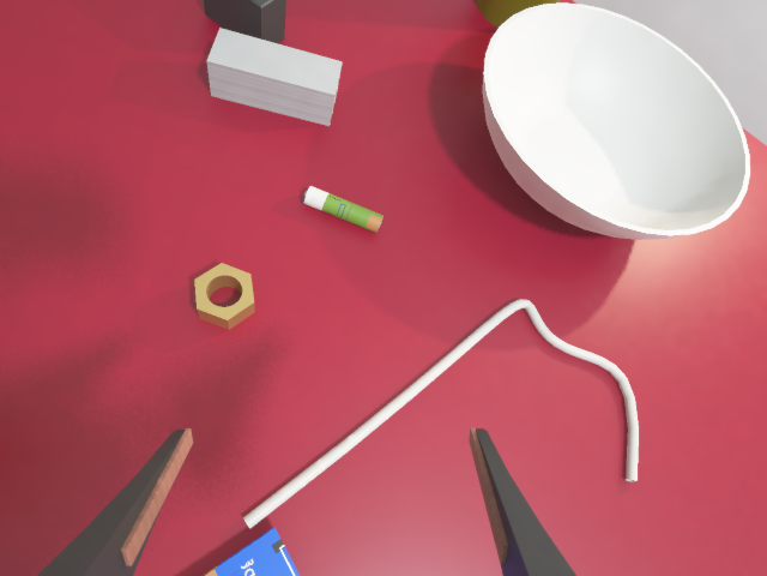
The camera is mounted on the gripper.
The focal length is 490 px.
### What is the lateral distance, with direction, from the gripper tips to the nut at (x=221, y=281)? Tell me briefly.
Roughly 0.065 metres left for the nut at (x=221, y=281).

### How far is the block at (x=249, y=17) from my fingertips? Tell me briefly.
About 0.273 metres.

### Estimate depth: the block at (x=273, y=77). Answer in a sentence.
It's about 0.272 metres away.

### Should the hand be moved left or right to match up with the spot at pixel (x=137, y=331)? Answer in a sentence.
The answer is left.

